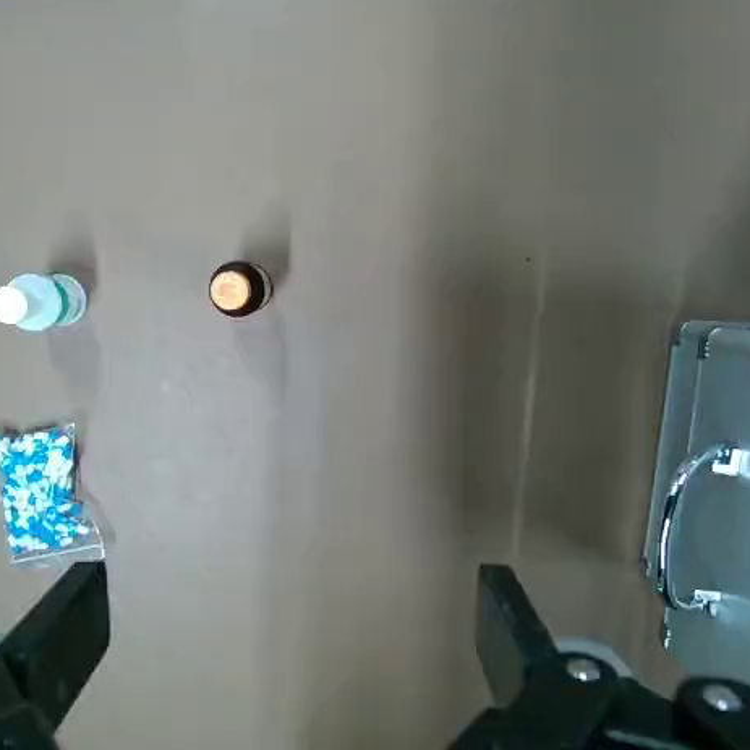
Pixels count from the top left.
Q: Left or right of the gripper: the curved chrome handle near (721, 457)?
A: right
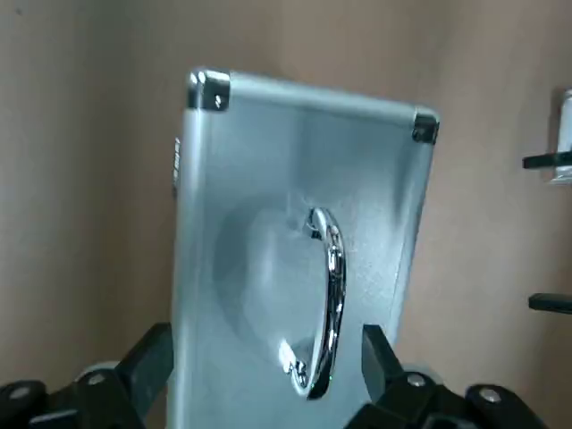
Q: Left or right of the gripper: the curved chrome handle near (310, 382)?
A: right
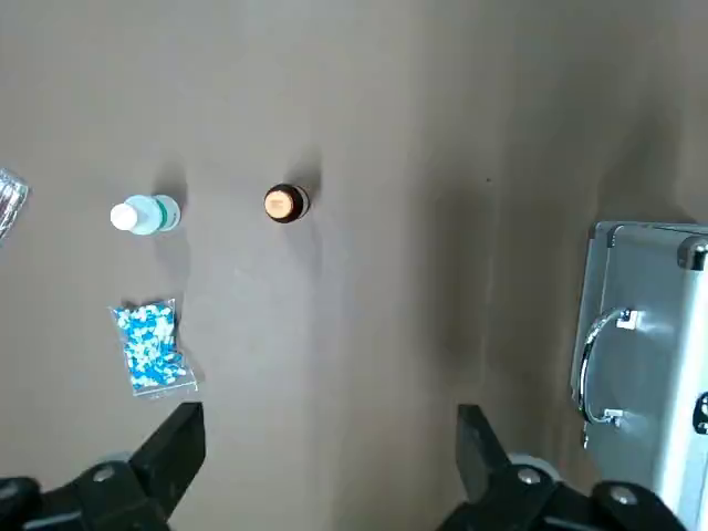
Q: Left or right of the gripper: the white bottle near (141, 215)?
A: left
